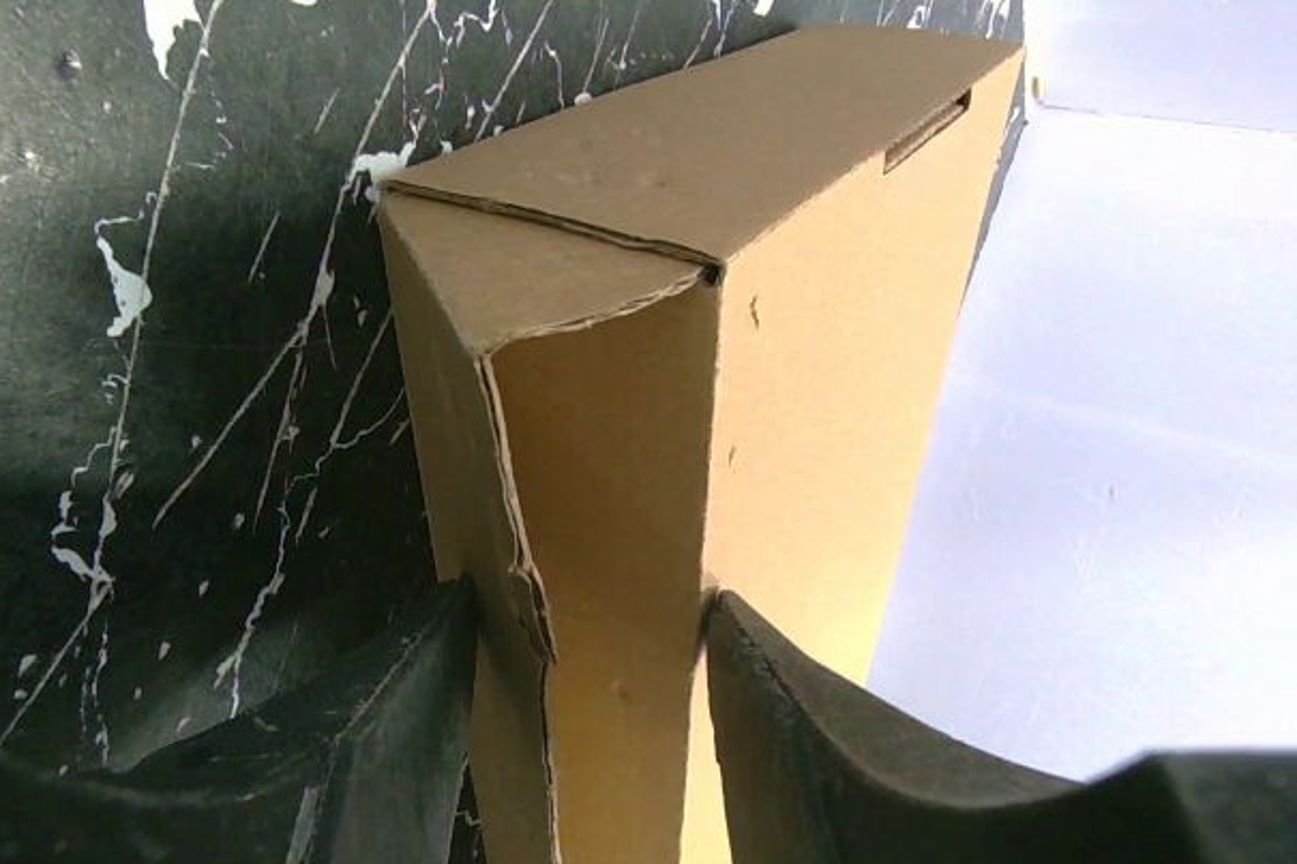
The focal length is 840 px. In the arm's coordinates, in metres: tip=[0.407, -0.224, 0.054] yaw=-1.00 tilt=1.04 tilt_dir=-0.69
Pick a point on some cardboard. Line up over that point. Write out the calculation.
Cardboard: at (676, 296)
Spot straight below the gripper: (585, 603)
Gap right in the image ≈ 0.001 m
Gap up in the image ≈ 0.059 m
Image right, in the arm's axes = (cos(yaw), sin(yaw)) = (cos(-1.00), sin(-1.00)) = (0.540, -0.841)
Image up, in the arm's axes = (-sin(yaw), cos(yaw)) = (0.841, 0.540)
Move = gap right · image right + gap up · image up = 0.001 · (0.540, -0.841) + 0.059 · (0.841, 0.540) = (0.050, 0.031) m
Goal = tip + move = (0.407, -0.224) + (0.050, 0.031) = (0.457, -0.193) m
Distance to move = √(0.050² + 0.031²) = 0.059 m
Lined up already (within 0.02 m)? 0.059 ≥ 0.02, so no
